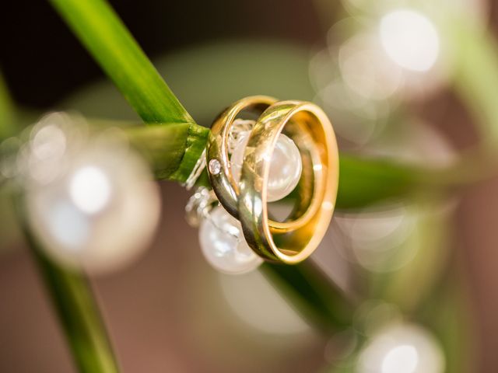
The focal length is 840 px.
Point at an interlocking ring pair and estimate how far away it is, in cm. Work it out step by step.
Position in the image: (257, 170)
Opposite edges: (262, 95), (292, 263)
Span in the image = sqrt((292 - 262)^2 + (263 - 95)^2) = 171 px
Real span: about 2.2 cm
Depth = focal length * real span / span in the image = 840 * 2.2 / 171 = 10.8 cm
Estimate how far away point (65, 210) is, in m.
0.098
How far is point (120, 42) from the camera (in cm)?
11.1
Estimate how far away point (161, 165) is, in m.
0.103
